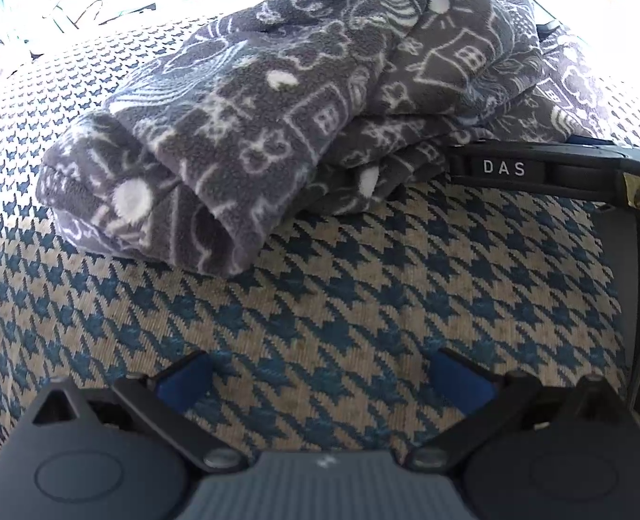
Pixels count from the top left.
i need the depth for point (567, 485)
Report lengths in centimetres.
4.0
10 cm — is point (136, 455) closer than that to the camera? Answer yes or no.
Yes
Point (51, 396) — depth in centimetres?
6.8
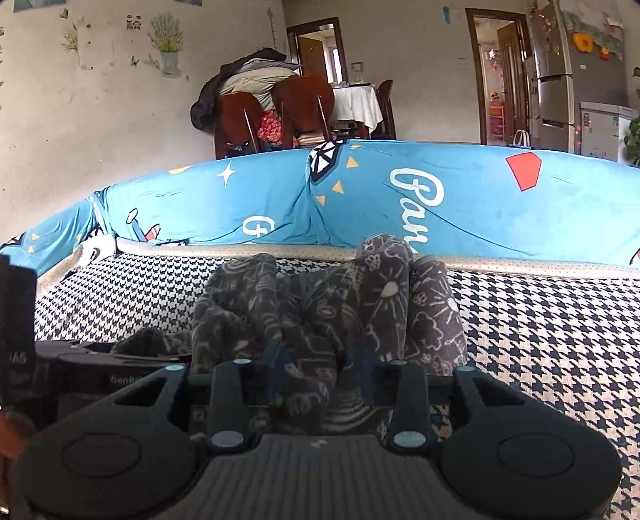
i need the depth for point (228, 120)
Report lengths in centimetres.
163.5
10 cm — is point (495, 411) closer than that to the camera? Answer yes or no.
Yes
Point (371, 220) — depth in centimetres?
48.2
